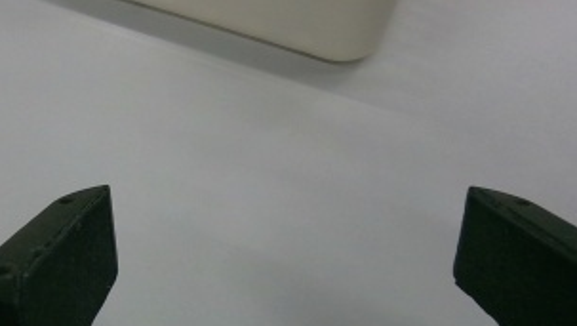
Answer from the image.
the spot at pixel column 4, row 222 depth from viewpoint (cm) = 15
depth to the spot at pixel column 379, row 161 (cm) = 18
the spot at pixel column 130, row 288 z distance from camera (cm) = 14
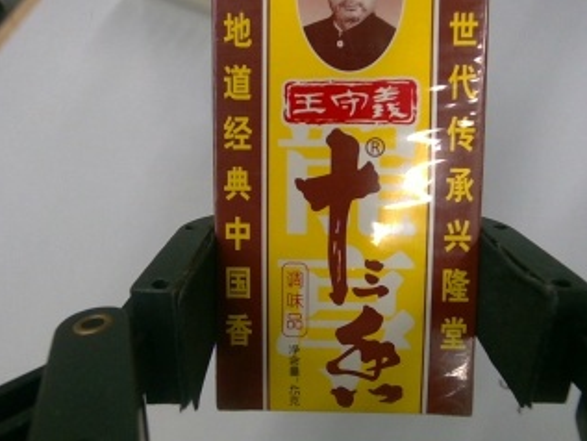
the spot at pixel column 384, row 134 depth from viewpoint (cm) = 8
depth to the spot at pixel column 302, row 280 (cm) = 8
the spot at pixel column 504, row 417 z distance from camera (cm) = 14
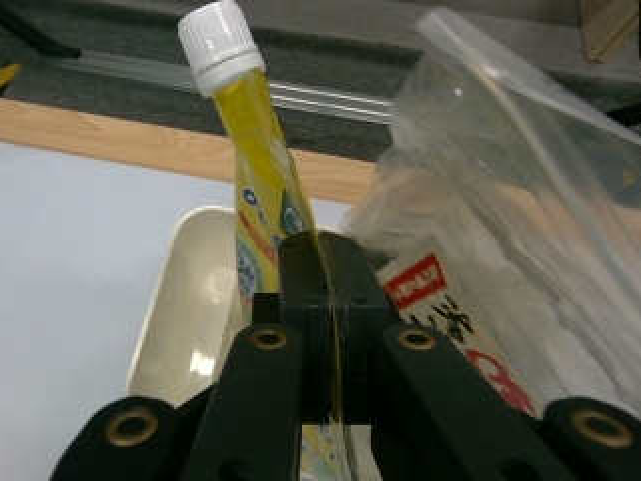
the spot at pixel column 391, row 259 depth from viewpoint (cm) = 19
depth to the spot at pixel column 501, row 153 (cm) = 13
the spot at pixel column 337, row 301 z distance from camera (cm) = 8
